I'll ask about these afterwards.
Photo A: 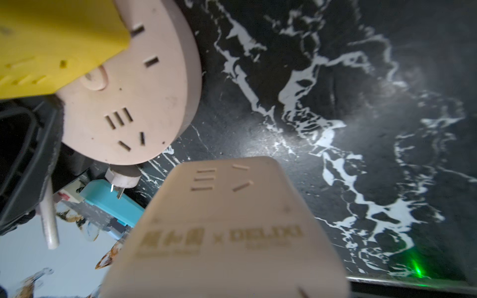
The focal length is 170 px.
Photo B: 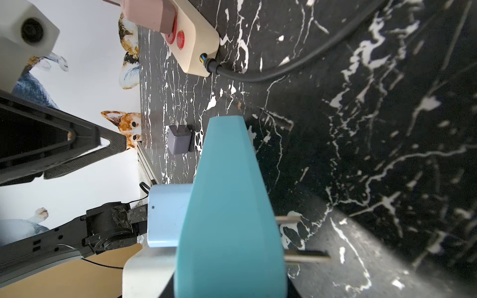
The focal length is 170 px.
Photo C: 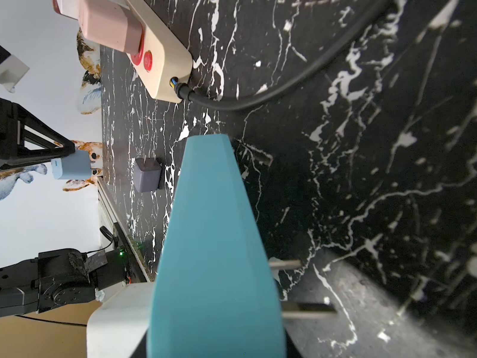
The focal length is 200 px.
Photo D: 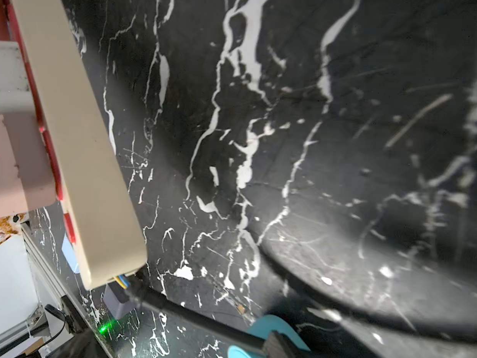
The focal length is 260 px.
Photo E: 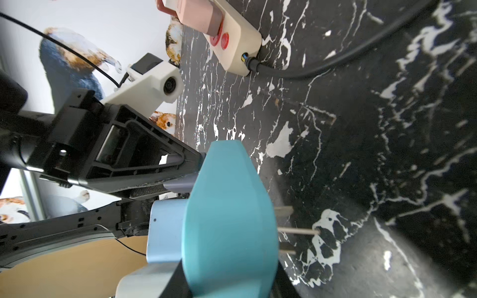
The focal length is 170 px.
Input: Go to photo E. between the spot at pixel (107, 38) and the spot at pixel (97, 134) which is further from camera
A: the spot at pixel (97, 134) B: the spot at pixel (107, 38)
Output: B
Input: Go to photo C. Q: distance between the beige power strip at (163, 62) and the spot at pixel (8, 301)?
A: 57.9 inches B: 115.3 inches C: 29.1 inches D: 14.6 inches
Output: D
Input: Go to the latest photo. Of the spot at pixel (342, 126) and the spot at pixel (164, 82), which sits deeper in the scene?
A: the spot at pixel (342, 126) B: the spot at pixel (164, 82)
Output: B
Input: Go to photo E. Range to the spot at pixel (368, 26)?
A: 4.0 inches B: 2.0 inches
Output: A
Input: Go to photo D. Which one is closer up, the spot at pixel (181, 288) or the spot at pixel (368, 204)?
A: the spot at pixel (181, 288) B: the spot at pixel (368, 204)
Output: B
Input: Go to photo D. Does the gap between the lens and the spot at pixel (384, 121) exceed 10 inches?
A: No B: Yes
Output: A
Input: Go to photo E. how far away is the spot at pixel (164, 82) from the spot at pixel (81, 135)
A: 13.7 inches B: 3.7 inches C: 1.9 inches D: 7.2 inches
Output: B
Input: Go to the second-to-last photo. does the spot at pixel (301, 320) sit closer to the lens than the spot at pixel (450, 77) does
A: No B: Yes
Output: A
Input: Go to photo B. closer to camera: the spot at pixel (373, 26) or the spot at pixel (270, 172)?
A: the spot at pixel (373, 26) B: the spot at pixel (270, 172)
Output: A
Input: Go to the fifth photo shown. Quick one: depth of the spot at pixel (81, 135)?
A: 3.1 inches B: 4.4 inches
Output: B
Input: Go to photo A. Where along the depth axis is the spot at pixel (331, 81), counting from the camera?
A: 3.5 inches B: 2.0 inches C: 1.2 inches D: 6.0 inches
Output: A
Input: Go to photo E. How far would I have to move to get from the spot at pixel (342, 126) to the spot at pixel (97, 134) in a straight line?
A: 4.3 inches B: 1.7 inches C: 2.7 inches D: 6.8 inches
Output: D
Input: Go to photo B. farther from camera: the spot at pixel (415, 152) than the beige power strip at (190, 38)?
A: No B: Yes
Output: A
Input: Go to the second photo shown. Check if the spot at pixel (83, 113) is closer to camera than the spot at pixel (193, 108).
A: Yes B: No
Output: B
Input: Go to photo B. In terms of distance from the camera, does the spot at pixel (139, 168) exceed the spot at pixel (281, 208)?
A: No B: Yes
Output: B
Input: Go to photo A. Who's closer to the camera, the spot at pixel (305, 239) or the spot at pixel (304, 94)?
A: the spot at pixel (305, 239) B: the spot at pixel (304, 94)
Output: A
